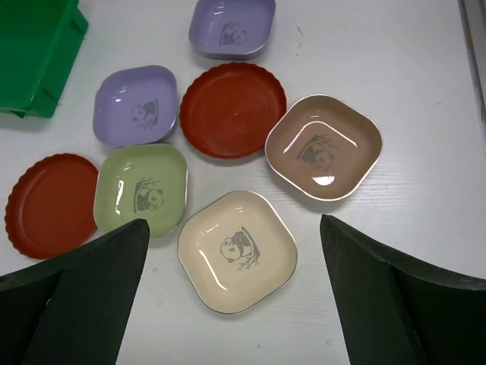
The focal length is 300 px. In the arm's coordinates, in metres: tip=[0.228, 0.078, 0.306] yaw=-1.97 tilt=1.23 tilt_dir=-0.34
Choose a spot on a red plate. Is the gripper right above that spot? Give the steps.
Red plate: at (233, 104)
Going straight down, the gripper lands at: (272, 268)
Error right in the image: about -0.055 m
Error up in the image: about 0.261 m
Image right, in the arm's axes = (cos(yaw), sin(yaw)) = (cos(-1.97), sin(-1.97)) = (-0.389, -0.921)
Image up, in the arm's axes = (-sin(yaw), cos(yaw)) = (0.921, -0.389)
Move = error right * image right + error up * image up = -0.055 * (-0.389, -0.921) + 0.261 * (0.921, -0.389) = (0.262, -0.051) m
Target = tip + move = (0.228, 0.078) + (0.262, -0.051) = (0.490, 0.027) m
Length of the move = sqrt(0.262^2 + (-0.051)^2) = 0.267 m
Lined up (within 0.02 m)? 0.267 >= 0.02, so no
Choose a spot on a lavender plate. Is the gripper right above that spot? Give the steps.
Lavender plate: at (135, 102)
Going straight down, the gripper lands at: (272, 268)
Error right in the image: about -0.229 m
Error up in the image: about 0.282 m
Image right, in the arm's axes = (cos(yaw), sin(yaw)) = (cos(-1.97), sin(-1.97)) = (-0.389, -0.921)
Image up, in the arm's axes = (-sin(yaw), cos(yaw)) = (0.921, -0.389)
Move = error right * image right + error up * image up = -0.229 * (-0.389, -0.921) + 0.282 * (0.921, -0.389) = (0.349, 0.101) m
Target = tip + move = (0.228, 0.078) + (0.349, 0.101) = (0.577, 0.179) m
Length of the move = sqrt(0.349^2 + 0.101^2) = 0.363 m
Lined up (within 0.02 m)? 0.363 >= 0.02, so no
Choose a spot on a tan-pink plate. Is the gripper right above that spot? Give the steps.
Tan-pink plate: at (323, 146)
Going straight down, the gripper lands at: (272, 268)
Error right in the image: about 0.083 m
Error up in the image: about 0.175 m
Image right, in the arm's axes = (cos(yaw), sin(yaw)) = (cos(-1.97), sin(-1.97)) = (-0.389, -0.921)
Image up, in the arm's axes = (-sin(yaw), cos(yaw)) = (0.921, -0.389)
Move = error right * image right + error up * image up = 0.083 * (-0.389, -0.921) + 0.175 * (0.921, -0.389) = (0.129, -0.145) m
Target = tip + move = (0.228, 0.078) + (0.129, -0.145) = (0.357, -0.067) m
Length of the move = sqrt(0.129^2 + (-0.145)^2) = 0.194 m
Lined up (within 0.02 m)? 0.194 >= 0.02, so no
